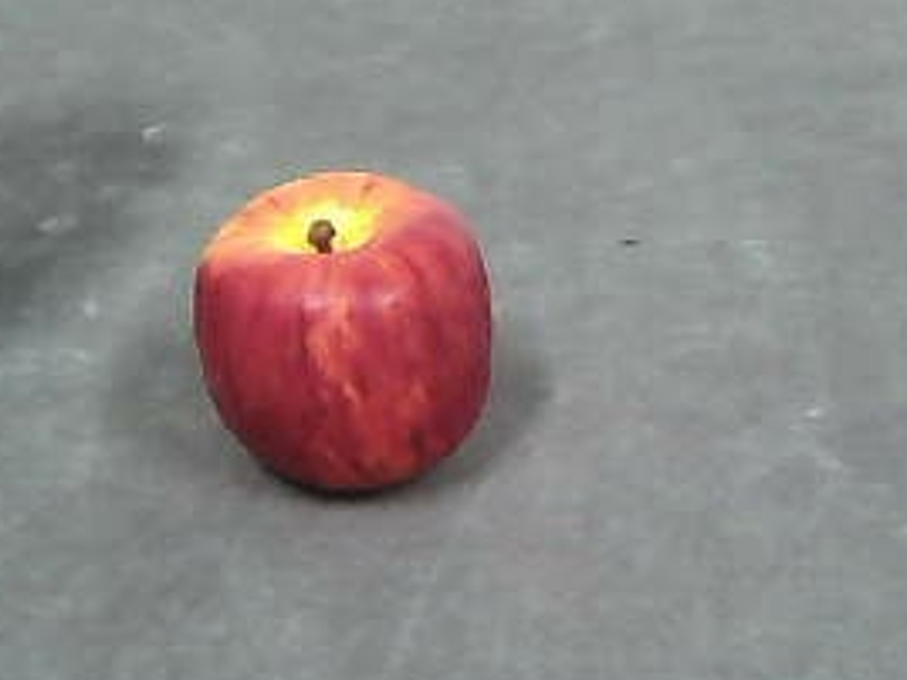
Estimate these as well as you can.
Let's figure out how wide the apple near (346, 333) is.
6.8cm
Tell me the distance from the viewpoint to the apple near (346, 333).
33.4cm
